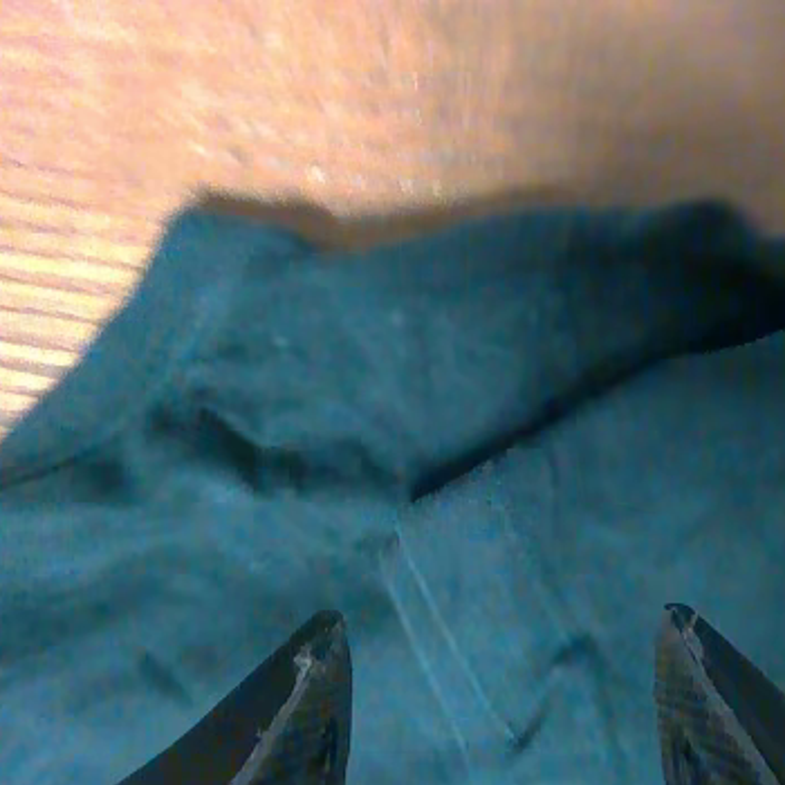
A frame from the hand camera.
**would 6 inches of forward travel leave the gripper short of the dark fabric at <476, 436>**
no

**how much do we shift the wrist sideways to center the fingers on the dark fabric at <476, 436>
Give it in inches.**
0.2 left

